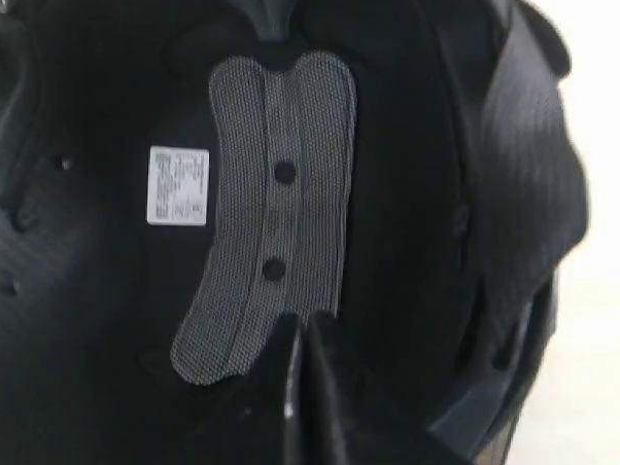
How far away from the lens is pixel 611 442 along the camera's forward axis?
23.2cm

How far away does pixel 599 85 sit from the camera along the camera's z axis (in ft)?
0.846

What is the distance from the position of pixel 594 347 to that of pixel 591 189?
0.247ft

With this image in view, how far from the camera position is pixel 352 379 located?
0.288 ft

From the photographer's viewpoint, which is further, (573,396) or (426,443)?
(573,396)

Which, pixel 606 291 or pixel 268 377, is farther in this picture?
pixel 606 291

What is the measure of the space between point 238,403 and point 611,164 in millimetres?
241

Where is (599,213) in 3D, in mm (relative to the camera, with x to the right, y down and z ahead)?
(140, -9, 248)

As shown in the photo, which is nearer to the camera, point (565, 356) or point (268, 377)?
point (268, 377)

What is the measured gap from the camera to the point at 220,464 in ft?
0.205

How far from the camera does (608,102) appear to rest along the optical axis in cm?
25.6

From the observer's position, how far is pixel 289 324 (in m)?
0.109

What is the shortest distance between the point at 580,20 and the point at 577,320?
0.156 m

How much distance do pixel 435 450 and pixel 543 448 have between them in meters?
0.206

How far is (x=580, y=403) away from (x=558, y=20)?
0.195 meters

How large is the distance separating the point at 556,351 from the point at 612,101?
12.7 cm

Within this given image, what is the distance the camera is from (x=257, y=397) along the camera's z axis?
81 millimetres

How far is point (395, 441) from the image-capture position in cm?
7.0

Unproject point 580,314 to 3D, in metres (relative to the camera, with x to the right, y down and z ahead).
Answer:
(0.127, 0.038, 0.244)

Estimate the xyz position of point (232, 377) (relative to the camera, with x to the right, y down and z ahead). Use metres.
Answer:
(-0.040, 0.075, 0.266)

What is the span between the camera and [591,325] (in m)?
0.241
